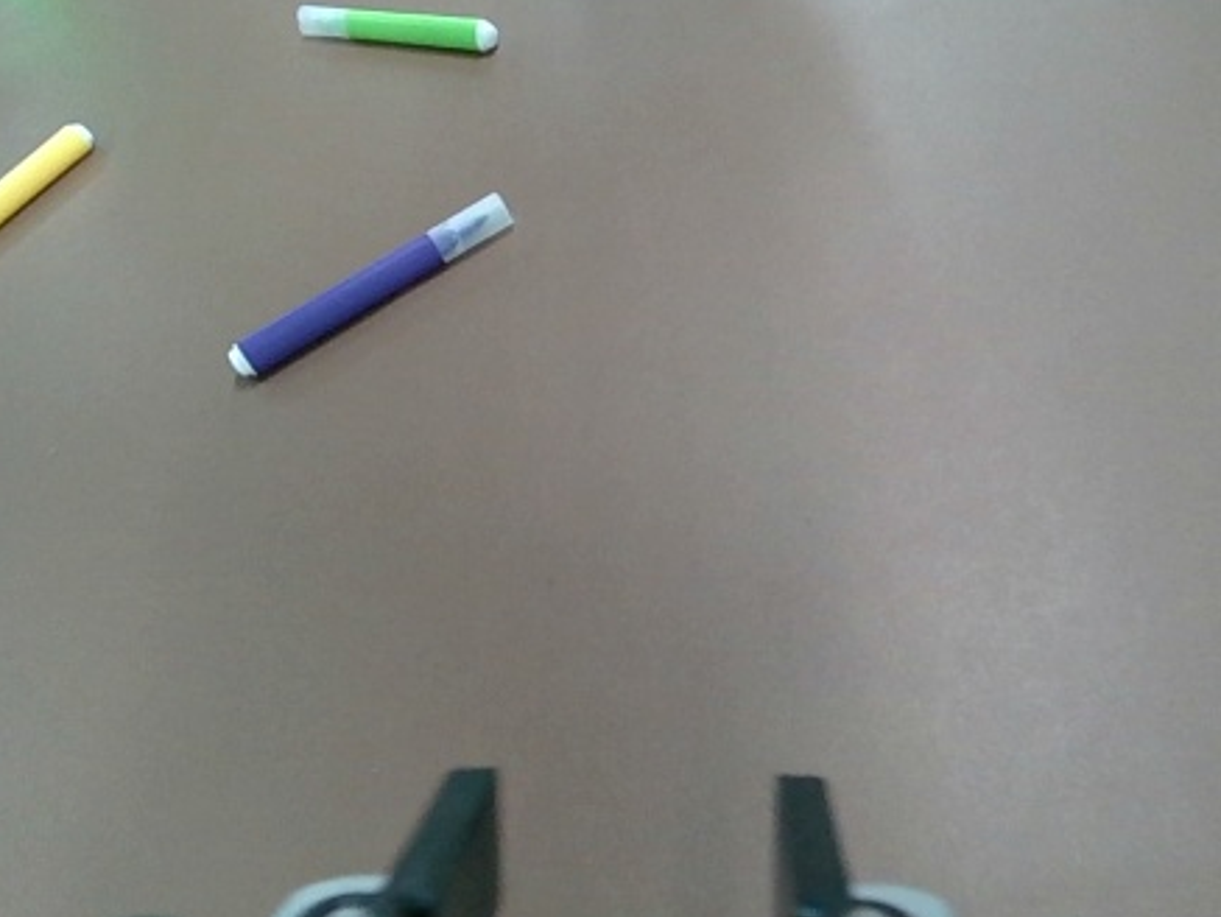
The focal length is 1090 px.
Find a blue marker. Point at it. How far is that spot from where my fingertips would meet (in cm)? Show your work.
Where the fingertips would meet: at (642, 837), depth ≈ 16.4 cm
Blue marker: at (269, 348), depth ≈ 44.3 cm
Forward = object depth - fingertip depth = 44.3 - 16.4 = 27.9 cm
Right of the fingertips ≈ -17.2 cm
Down from the fingertips ≈ -9.9 cm
Straight-line distance = √(forward² + right² + down²) = √(27.9² + (-17.2)² + (-9.9)²) = 34.2 cm
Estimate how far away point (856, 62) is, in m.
0.498
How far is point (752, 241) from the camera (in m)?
0.439
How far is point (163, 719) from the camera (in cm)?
35.8
